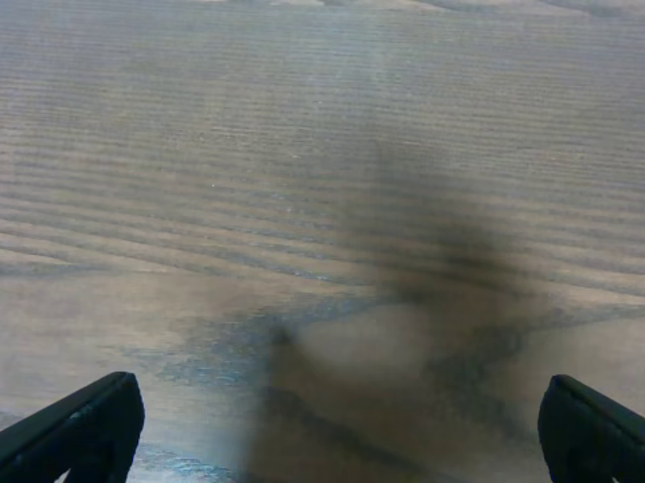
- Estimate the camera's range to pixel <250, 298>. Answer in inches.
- around 7.3 in
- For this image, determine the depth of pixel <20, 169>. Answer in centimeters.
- around 22.2 cm
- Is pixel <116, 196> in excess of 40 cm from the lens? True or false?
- false
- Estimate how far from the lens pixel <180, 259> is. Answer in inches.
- around 7.7 in
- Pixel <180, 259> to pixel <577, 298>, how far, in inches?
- around 6.7 in
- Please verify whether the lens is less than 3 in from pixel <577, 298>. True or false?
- false
